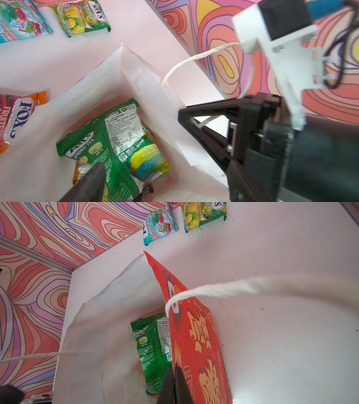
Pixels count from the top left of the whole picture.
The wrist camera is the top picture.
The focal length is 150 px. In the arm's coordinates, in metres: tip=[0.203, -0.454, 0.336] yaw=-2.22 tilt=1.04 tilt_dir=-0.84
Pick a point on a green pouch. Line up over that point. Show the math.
Green pouch: pixel (119, 139)
Spot straight below the gripper: (125, 179)
Error right in the picture ≈ -0.020 m
Error up in the picture ≈ 0.051 m
Picture right, in the arm's axes = (cos(yaw), sin(yaw)) = (cos(-2.22), sin(-2.22)) = (-0.605, -0.797)
Picture up, in the arm's axes = (-sin(yaw), cos(yaw)) = (0.797, -0.605)
Move = error right × picture right + error up × picture up = -0.020 × (-0.605, -0.797) + 0.051 × (0.797, -0.605) = (0.053, -0.015) m
New position = tip + move = (0.203, -0.454) + (0.053, -0.015) = (0.256, -0.469) m
Distance to move = √(0.053² + (-0.015)²) = 0.055 m
Already lined up (within 0.02 m)? 0.055 ≥ 0.02, so no
